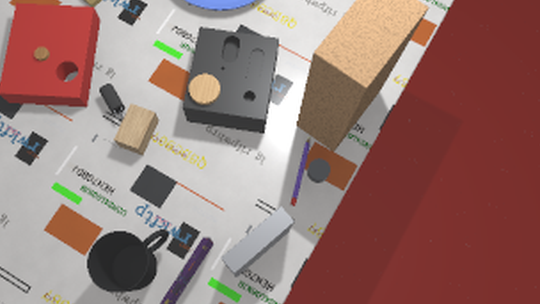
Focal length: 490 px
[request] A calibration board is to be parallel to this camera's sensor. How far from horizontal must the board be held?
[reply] 18 deg
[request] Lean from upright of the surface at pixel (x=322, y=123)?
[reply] 0 deg
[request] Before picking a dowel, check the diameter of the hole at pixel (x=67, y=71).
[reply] 3.8 centimetres
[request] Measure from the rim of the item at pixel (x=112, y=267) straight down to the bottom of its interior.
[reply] 10.1 centimetres
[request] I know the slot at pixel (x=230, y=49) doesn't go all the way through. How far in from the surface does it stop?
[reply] 1.8 centimetres
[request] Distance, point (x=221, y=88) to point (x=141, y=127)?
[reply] 14.6 centimetres
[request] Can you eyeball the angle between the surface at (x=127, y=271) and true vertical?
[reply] 90 deg
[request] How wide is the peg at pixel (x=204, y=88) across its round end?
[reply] 5.0 centimetres
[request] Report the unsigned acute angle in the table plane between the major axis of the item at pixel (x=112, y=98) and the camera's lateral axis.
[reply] 59 deg
